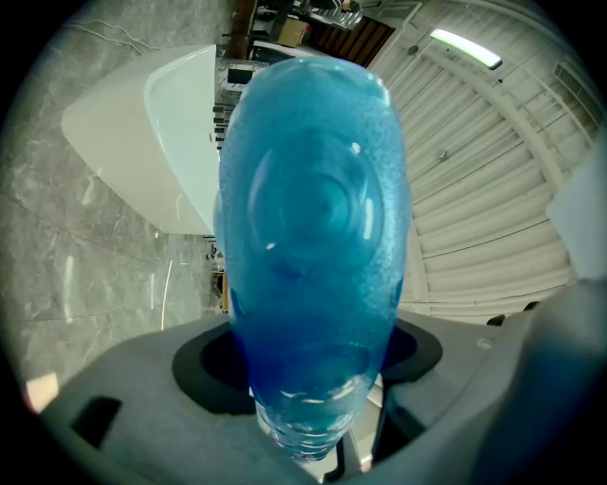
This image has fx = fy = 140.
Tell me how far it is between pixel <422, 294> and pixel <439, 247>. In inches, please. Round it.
34 inches
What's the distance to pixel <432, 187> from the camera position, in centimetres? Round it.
203 centimetres
